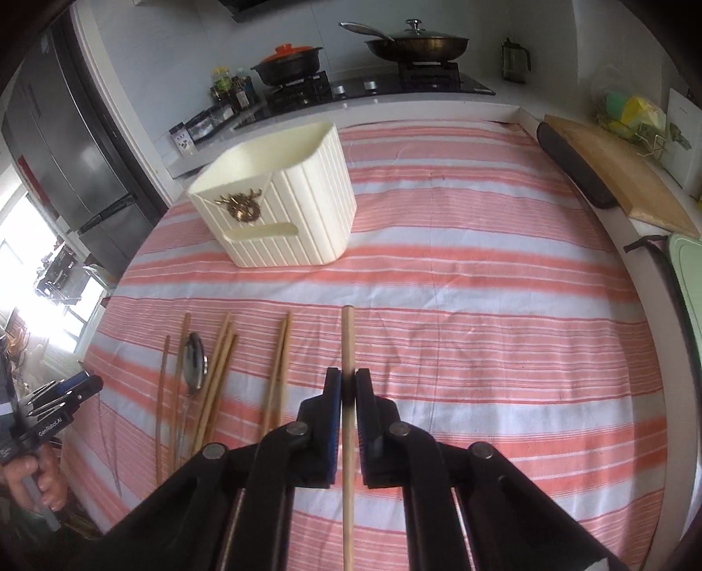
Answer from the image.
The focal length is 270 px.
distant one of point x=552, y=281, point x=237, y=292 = Point x=237, y=292
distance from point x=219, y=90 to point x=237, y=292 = 1051mm
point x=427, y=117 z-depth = 491mm
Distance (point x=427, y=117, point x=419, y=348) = 552mm
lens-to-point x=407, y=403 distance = 200mm
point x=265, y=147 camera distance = 303mm
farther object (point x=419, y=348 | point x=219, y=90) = Point x=219, y=90
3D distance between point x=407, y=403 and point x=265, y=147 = 341mm
